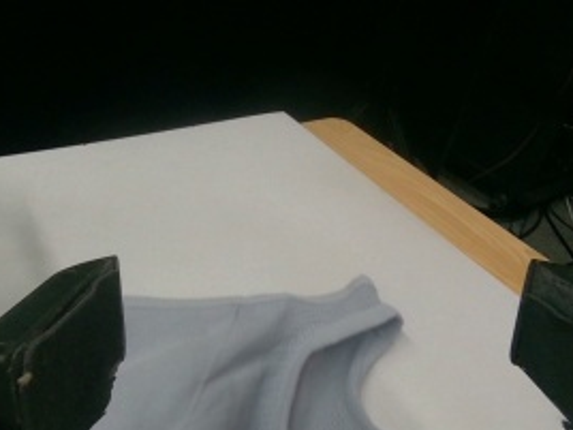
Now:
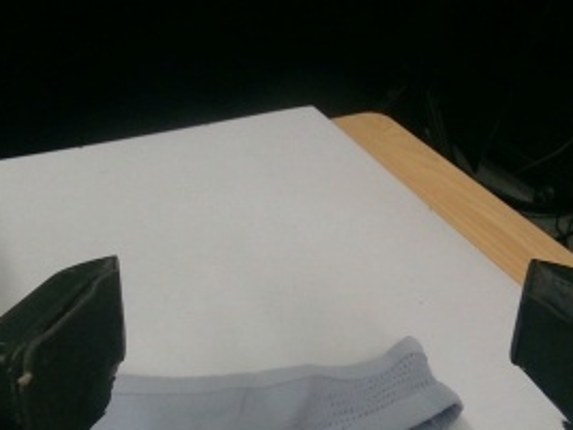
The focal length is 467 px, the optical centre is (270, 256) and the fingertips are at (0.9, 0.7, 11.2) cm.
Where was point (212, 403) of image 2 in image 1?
[213, 313]
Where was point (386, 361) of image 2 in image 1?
[345, 291]
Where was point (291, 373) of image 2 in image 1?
[272, 297]
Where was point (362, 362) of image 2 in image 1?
[326, 293]
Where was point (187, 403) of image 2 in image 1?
[194, 313]
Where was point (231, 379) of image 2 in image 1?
[224, 300]
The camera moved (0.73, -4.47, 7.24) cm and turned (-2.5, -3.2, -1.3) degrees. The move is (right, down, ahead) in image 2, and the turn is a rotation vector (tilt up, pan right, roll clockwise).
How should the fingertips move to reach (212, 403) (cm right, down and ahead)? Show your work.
Same point in image 1: (213, 313)
Lens distortion: small
Without the rotation = (213, 313) rotated by (2.5, 3.2, 1.3) degrees = (238, 291)
Disparity in y = 291 − 403 = -112 px
Pixels from centre = 291 − 256 = 35 px
Depth = (focal length × move down − pixels from centre × move ahead) / disparity = (467 × (-4.47) − 35 × 7.24) / (-112) = (-2087.49 − 253.4) / (-112) = -2340.89 / (-112) = 20.9 cm
Right of the camera = (x − centre x) × depth / focal length = (212 − 270) × 20.9 / 467 = -2.6 cm
Down from the camera = (y − centre y) × depth / focal length = (403 − 256) × 20.9 / 467 = 6.6 cm
From the fingertips = (right, down, depth) − fingertips = (-2.6, 6.6, 20.9) − (0.9, 0.7, 11.2) = (-3.5, 5.9, 9.7) cm
Would closing now pinch that exact spot? no
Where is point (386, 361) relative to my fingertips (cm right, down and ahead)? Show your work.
Same point in image 1: (345, 291)
Lens distortion: small
Without the rotation = (345, 291) rotated by (2.5, 3.2, 1.3) degrees = (371, 273)
Disparity in y = 273 − 361 = -88 px
Pixels from centre = 273 − 256 = 17 px
Depth = (focal length × move down − pixels from centre × move ahead) / disparity = (467 × (-4.47) − 17 × 7.24) / (-88) = (-2087.49 − 123.08) / (-88) = -2210.57 / (-88) = 25.1 cm
Right of the camera = (x − centre x) × depth / focal length = (386 − 270) × 25.1 / 467 = 6.2 cm
Down from the camera = (y − centre y) × depth / focal length = (361 − 256) × 25.1 / 467 = 5.6 cm
From the fingertips = (right, down, depth) − fingertips = (6.2, 5.6, 25.1) − (0.9, 0.7, 11.2) = (5.3, 4.9, 13.9) cm
Would closing now pinch that exact spot? no
